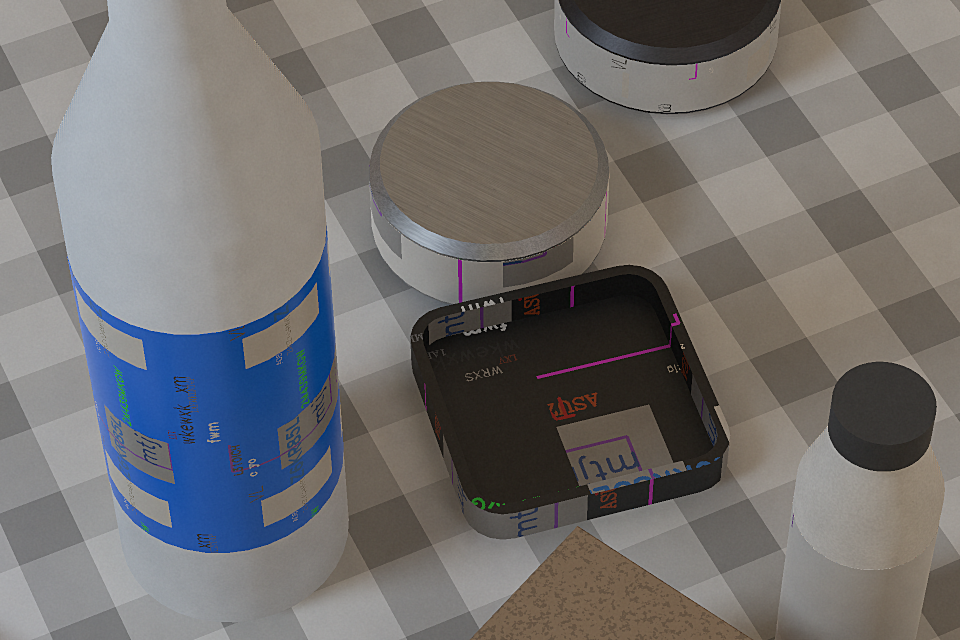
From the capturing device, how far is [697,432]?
0.973 m

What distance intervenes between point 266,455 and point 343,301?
0.157 meters

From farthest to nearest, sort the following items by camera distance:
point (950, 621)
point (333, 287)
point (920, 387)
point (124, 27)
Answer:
point (333, 287), point (950, 621), point (920, 387), point (124, 27)

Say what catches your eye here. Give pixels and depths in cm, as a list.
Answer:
- can [488,191]: 100.0 cm

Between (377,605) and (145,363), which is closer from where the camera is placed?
(145,363)

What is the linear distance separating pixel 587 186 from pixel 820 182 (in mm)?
99

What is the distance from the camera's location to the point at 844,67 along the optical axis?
1085mm

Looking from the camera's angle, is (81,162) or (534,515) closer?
(81,162)

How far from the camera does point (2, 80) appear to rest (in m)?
1.084

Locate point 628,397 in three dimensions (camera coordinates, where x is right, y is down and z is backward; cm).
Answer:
(5.1, 2.7, -98.3)

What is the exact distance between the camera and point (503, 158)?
1.010 metres

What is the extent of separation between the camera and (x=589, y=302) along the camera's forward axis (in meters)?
1.009

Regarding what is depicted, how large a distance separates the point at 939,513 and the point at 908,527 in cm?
1.5

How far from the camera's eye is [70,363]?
3.274 feet

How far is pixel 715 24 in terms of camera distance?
1.050 m

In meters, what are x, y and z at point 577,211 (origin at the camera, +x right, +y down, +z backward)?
(0.034, -0.038, -0.994)

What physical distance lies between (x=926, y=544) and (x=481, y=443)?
7.11 inches

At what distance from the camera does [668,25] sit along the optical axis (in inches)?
41.35
